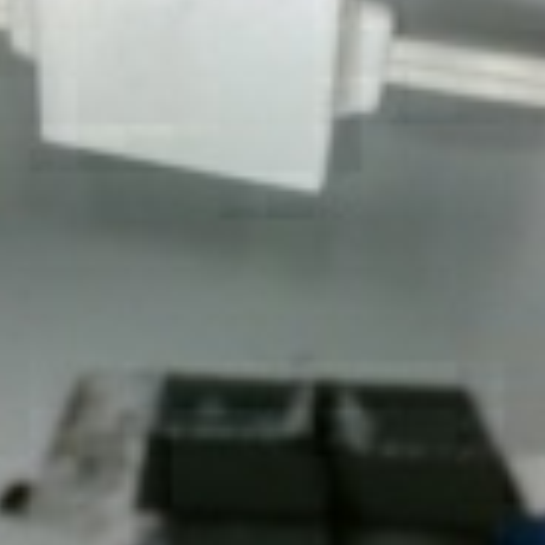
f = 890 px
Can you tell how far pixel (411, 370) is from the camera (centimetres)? Roughly 18.0 cm.
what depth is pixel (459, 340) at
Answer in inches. Roughly 6.9 in.
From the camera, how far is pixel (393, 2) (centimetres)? Pixel (393, 2) sits about 14.7 cm away.
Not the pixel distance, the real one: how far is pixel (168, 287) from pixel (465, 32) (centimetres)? It comes to 7.1 cm.
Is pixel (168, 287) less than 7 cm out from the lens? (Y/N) N
